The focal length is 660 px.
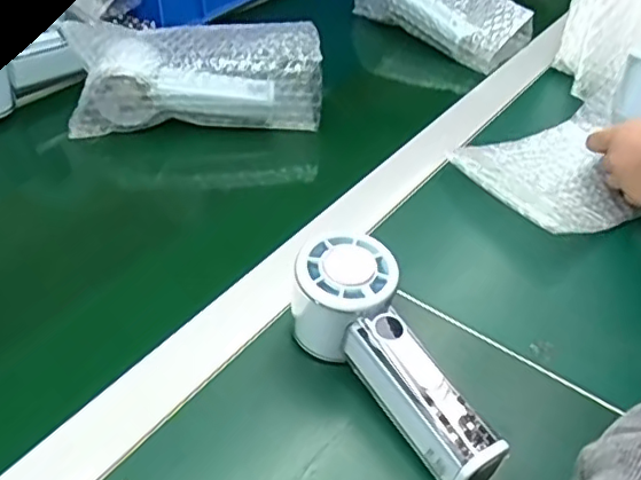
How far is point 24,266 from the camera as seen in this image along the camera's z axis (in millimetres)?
936

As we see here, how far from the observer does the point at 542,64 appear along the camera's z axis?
715mm

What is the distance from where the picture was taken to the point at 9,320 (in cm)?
94.1

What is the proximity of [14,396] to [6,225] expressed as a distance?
24.8 cm

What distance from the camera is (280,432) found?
34.9 centimetres

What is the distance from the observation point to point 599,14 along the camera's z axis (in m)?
0.654

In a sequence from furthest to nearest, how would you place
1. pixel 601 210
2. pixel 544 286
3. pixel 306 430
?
pixel 544 286
pixel 601 210
pixel 306 430

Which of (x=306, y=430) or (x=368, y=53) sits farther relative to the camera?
(x=368, y=53)

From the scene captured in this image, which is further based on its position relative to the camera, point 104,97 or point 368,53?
point 368,53

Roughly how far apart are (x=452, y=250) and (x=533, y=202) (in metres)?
0.111

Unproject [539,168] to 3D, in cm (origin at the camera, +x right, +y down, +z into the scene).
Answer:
(18.3, -5.9, 54.7)

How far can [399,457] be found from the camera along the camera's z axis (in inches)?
13.74

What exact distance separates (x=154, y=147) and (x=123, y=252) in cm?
39.5

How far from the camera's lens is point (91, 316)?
0.966 metres

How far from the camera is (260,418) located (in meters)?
0.352

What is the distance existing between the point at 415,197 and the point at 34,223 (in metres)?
0.606

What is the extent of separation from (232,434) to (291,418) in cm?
3.4

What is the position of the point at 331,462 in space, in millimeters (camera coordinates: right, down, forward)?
(6, 117, 341)

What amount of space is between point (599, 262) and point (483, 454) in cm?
27.7

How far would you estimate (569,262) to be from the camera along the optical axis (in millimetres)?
540

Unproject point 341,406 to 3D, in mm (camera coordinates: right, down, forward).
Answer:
(12, 95, 371)

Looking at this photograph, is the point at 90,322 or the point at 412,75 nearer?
the point at 412,75

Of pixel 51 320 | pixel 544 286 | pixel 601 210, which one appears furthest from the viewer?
pixel 51 320
